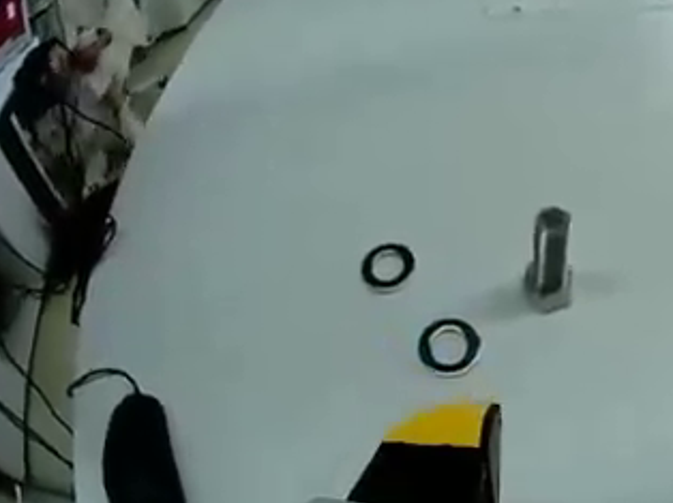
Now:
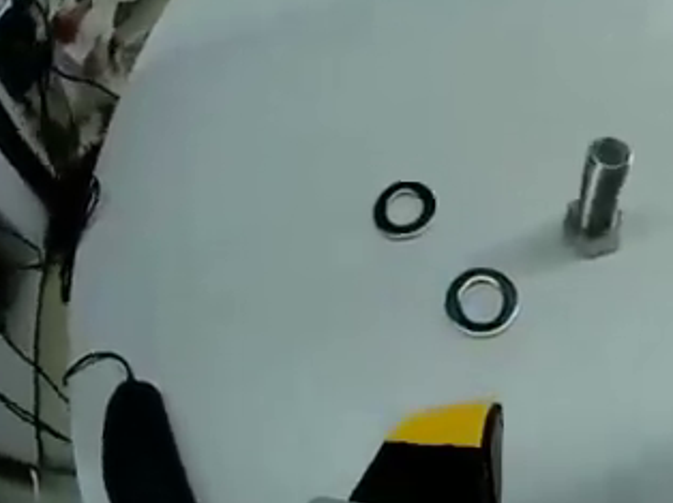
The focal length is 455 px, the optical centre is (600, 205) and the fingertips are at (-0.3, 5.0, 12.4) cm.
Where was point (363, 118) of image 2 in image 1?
[353, 186]
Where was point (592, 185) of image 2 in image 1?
[542, 248]
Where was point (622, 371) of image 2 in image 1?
[574, 410]
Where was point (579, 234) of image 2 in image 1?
[535, 291]
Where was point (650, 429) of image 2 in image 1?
[609, 465]
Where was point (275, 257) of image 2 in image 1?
[272, 303]
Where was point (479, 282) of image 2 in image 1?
[447, 331]
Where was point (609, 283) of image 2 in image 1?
[566, 334]
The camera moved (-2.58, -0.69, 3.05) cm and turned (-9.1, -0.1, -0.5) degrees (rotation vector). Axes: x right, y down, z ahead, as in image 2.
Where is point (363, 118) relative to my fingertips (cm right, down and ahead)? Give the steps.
In image 1: (353, 186)
Lens distortion: too large to triangulate
Depth ≈ 26.7 cm
Right of the camera ≈ -15.7 cm
Down from the camera ≈ -5.7 cm
Offset = (right, down, depth) - fingertips = (-15.7, -5.7, 26.7) - (-0.3, 5.0, 12.4) = (-15.4, -10.7, 14.3) cm
Between the fingers? no
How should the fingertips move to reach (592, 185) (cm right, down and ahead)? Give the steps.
In image 1: (542, 248)
Lens distortion: small
Corrected for the turn = (542, 248) rotated by (9.1, 0.1, 0.5) degrees = (543, 175)
Parallax in x = 543 - 592 = -49 px
Pixels from centre = 543 - 600 = -57 px
Depth = (focal length × move right - pixels from centre × move ahead) / parallax = (455 × (-2.58) - (-57) × 3.05) / (-49) = (-1173.9 - (-173.85)) / (-49) = -1000.05 / (-49) = 20.4 cm
Right of the camera = (x - centre x) × depth / focal length = (592 - 600) × 20.4 / 455 = -0.4 cm
Down from the camera = (y - centre y) × depth / focal length = (185 - 205) × 20.4 / 455 = -0.9 cm
Offset = (right, down, depth) - fingertips = (-0.4, -0.9, 20.4) - (-0.3, 5.0, 12.4) = (-0.1, -5.9, 8.0) cm
Between the fingers? no
